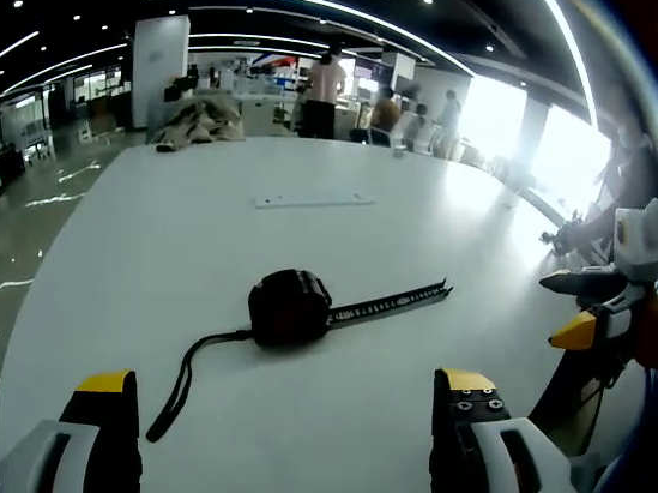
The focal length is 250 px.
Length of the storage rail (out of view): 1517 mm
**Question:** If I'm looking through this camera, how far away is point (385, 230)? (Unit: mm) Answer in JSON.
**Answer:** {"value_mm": 530}

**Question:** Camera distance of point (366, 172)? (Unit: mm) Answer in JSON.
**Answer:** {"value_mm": 826}

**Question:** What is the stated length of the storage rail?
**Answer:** 1517 mm

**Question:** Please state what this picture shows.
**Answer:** The picture shows a wide-angle view from a robotic gripper of a tape measure on a white table in an office or workshop.

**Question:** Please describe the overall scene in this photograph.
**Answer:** A black tape measure with its blade partly extended lies on a large white table, with a flat white strip behind it and gripper fingers with yellow tips at the lower edge. Another robotic gripper is visible at the right. In the background, several people are in a bright, open office with a dark ceiling, linear lights and large windows.

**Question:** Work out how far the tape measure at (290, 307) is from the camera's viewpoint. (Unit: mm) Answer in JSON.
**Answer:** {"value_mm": 235}

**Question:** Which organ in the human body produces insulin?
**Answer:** The pancreas

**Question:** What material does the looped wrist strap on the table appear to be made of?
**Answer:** Woven fabric or cord

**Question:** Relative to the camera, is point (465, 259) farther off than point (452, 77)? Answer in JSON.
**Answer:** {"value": false}

